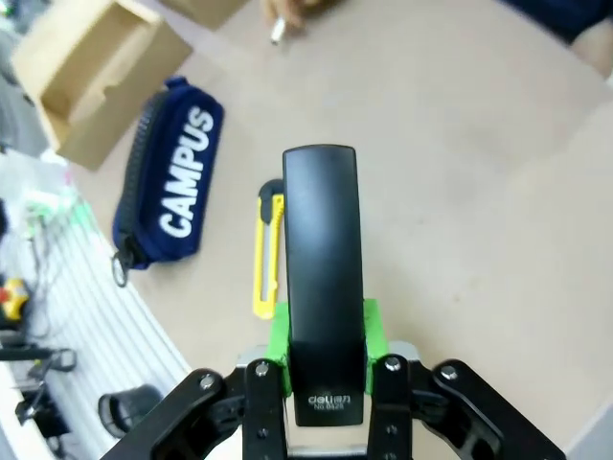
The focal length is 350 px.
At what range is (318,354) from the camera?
0.121 metres

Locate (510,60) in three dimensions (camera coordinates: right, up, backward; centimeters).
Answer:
(24.0, 20.7, -32.5)

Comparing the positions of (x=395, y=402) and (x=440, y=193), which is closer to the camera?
(x=395, y=402)

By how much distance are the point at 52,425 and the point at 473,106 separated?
1018mm

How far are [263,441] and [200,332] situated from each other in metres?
0.321

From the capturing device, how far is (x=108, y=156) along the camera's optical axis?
0.468 metres

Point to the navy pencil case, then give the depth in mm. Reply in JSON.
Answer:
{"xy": [172, 181], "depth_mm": 369}

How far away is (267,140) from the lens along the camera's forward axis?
39.0 cm

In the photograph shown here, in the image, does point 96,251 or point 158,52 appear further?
point 96,251

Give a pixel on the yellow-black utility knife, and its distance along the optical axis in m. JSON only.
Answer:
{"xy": [269, 254], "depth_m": 0.366}

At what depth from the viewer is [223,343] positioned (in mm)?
366

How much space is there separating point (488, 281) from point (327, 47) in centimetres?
32.7

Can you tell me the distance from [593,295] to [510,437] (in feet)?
1.021

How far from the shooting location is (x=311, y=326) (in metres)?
0.122

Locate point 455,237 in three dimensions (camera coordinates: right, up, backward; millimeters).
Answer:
(144, 0, -318)

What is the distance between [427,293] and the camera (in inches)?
12.51

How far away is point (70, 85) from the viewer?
48.4 centimetres

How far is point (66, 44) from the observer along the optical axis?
0.443 m

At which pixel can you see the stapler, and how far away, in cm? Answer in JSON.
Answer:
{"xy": [323, 260], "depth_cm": 12.3}

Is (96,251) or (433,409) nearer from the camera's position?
(433,409)
